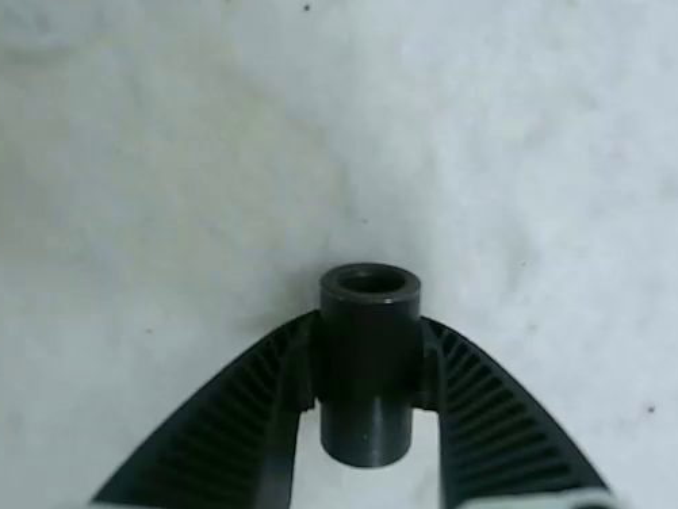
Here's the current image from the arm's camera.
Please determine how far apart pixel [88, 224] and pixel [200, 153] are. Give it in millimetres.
33
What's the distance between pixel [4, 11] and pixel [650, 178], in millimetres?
152
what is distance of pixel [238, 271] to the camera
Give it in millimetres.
156
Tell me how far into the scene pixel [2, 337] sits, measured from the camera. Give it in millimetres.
163
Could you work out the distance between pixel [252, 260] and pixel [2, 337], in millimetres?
67
